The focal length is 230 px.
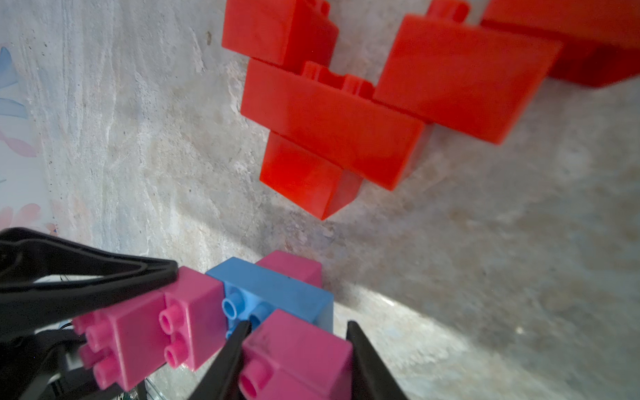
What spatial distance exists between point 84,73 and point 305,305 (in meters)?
0.312

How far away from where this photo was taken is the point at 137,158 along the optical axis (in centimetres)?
20.1

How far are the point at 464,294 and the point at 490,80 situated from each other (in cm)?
7.4

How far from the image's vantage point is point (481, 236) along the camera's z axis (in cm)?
8.7

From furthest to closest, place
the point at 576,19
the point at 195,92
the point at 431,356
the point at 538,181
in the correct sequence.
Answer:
the point at 195,92
the point at 431,356
the point at 538,181
the point at 576,19

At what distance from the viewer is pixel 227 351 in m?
0.075

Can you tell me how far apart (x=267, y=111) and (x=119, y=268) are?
10.0 centimetres

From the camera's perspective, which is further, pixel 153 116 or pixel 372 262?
pixel 153 116

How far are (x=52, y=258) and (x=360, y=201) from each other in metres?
0.150

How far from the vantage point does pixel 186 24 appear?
5.39 inches

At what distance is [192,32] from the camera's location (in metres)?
0.136

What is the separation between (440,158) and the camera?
88 mm

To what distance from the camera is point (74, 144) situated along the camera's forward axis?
0.914 ft

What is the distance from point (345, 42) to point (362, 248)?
0.272 ft

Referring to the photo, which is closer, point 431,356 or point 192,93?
point 431,356

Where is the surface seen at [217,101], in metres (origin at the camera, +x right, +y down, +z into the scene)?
(-0.063, -0.056, 0.138)

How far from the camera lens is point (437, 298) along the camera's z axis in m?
0.099

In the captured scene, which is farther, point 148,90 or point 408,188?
point 148,90

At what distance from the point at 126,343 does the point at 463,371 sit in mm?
135

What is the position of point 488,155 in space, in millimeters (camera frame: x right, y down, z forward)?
(56, -14, 82)

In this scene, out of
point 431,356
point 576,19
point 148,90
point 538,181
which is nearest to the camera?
point 576,19

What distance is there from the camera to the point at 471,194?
86mm

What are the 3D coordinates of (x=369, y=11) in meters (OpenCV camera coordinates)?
(0.018, -0.066, 0.090)
